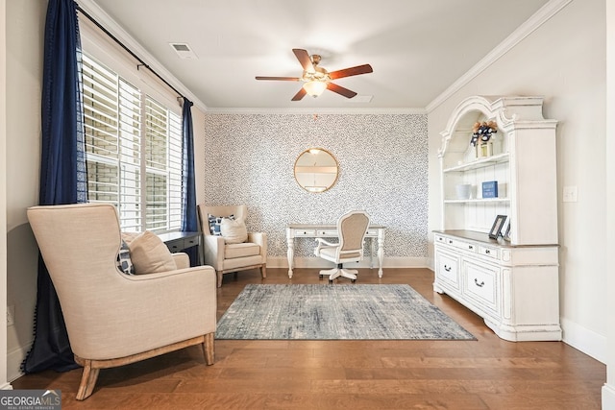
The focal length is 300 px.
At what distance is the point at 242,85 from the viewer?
414 cm

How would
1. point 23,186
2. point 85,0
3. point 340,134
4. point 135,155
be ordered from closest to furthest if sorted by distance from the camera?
point 23,186
point 85,0
point 135,155
point 340,134

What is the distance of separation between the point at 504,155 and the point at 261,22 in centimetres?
246

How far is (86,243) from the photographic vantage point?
5.34 feet

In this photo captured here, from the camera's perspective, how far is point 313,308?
10.3ft

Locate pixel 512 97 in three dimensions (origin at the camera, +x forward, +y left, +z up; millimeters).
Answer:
(2590, -1751, 918)

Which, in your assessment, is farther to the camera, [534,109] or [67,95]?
[534,109]

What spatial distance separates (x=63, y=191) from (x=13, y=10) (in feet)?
3.77

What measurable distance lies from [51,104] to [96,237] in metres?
1.10

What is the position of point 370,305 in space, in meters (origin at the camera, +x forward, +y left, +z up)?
(3.22, -0.67, -1.07)

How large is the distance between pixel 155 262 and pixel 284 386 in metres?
1.13

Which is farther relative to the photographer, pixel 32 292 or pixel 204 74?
pixel 204 74

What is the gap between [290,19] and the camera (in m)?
2.66

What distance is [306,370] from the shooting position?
78.9 inches

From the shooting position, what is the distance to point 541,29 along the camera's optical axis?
2629mm

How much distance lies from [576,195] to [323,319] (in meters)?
2.28

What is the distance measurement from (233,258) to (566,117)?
3.82 m

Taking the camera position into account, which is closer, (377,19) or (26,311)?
(26,311)

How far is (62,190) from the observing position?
2080 mm

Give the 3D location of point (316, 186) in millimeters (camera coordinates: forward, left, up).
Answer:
(5176, -156, 311)

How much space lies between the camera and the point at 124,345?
5.79 feet

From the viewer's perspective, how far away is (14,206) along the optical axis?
1879mm

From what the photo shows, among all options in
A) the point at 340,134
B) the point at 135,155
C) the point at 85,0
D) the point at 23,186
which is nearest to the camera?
the point at 23,186
